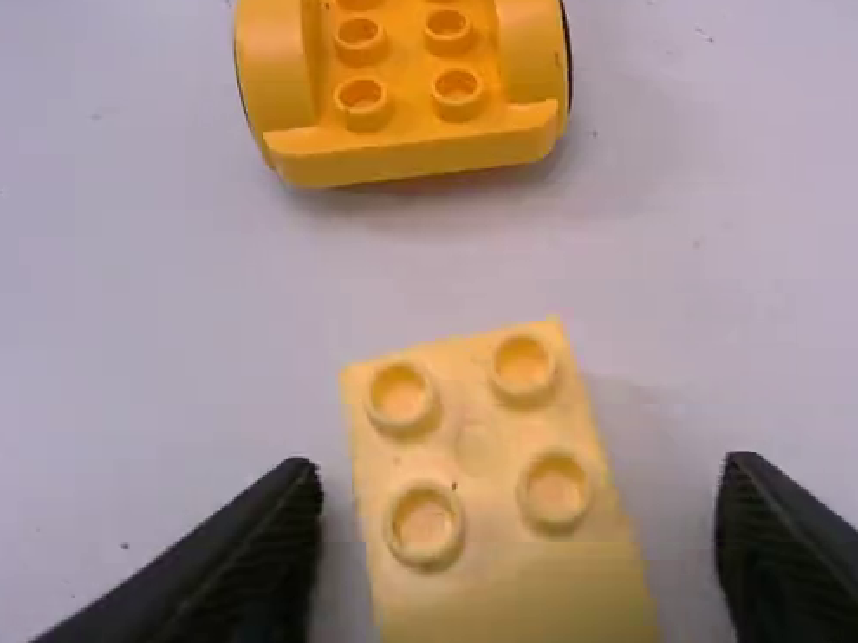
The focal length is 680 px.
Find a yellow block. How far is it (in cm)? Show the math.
Pixel: (501, 545)
Edges: (361, 529), (612, 484)
Apparent size = √((612 − 361)² + (529 − 484)²) = 255 px
Actual size ≈ 3.1 cm
Distance = focal length × actual size ÷ apparent size = 680 × 3.1 ÷ 255 = 8.3 cm
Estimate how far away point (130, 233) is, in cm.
12.8
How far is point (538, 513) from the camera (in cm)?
8.0
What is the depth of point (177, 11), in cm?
16.1
